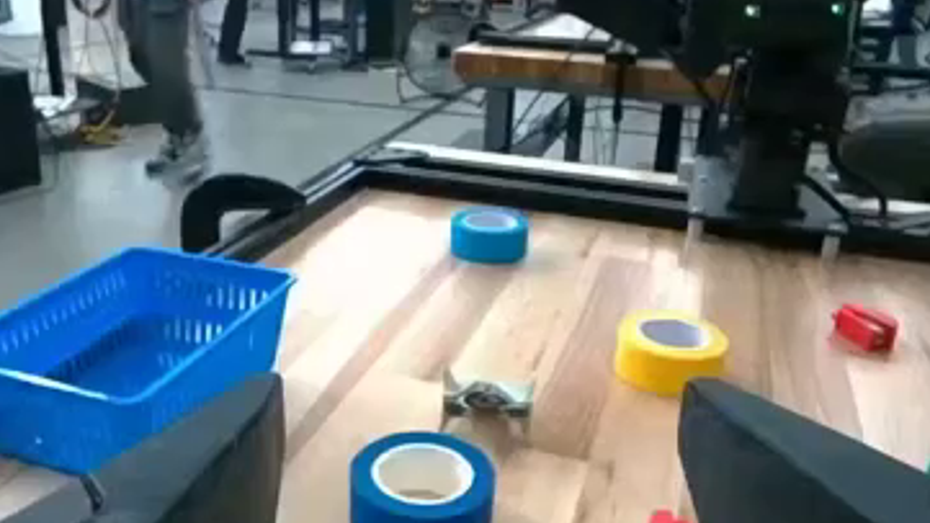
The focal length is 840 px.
Q1. Looking from the camera, on which side of the blue tape roll at column 423, row 475 would you fail to find the yellow roll at column 671, row 343, right or left?
A1. left

Q2. Someone behind the camera has a finger on the yellow roll at column 671, row 343. Should I tell them to slide it left or right to reach the blue tape roll at column 423, row 475?
A2. left

